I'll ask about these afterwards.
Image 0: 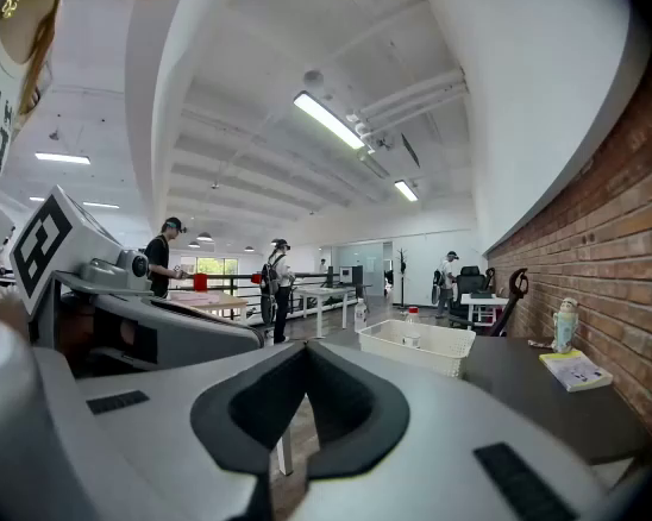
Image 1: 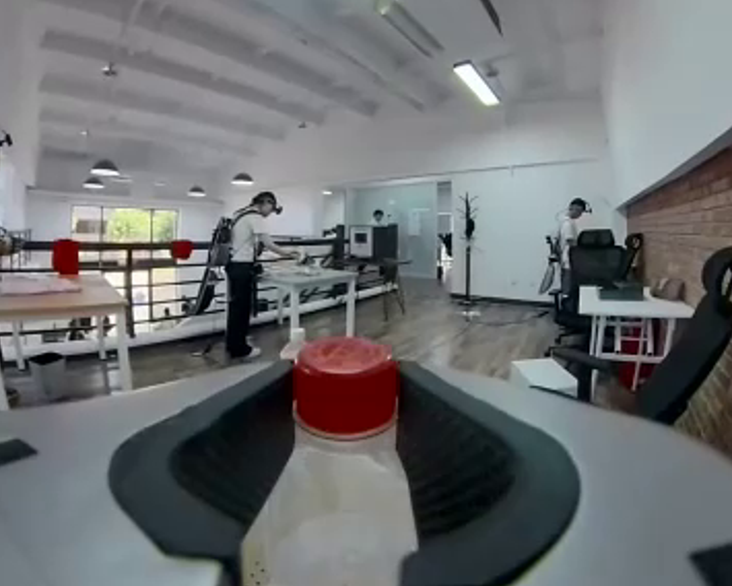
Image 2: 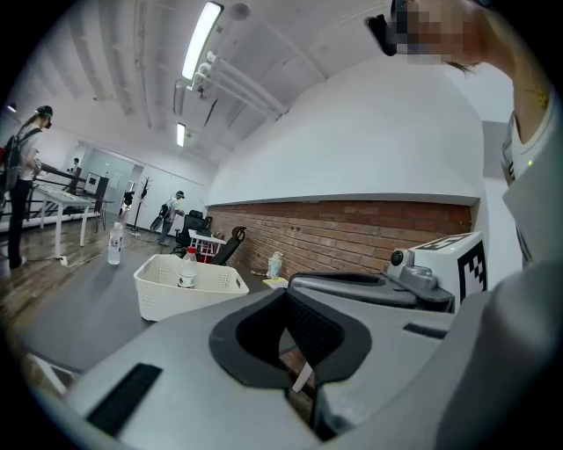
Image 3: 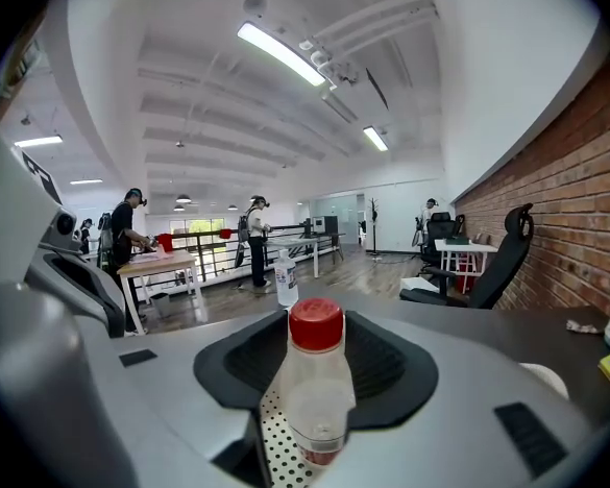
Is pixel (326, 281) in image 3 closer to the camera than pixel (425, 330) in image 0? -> no
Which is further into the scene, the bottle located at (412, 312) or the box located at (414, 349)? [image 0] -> the bottle
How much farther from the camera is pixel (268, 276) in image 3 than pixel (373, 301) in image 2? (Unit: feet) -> 10.9 feet
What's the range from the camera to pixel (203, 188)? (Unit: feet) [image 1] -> approximately 17.2 feet
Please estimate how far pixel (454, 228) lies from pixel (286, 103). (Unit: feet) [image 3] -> approximately 13.0 feet
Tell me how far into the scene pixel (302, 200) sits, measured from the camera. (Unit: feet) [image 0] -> approximately 19.6 feet
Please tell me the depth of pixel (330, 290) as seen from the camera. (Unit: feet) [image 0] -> approximately 10.8 feet
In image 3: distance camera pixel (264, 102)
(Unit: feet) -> approximately 7.7 feet
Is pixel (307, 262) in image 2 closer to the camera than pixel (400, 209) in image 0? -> yes
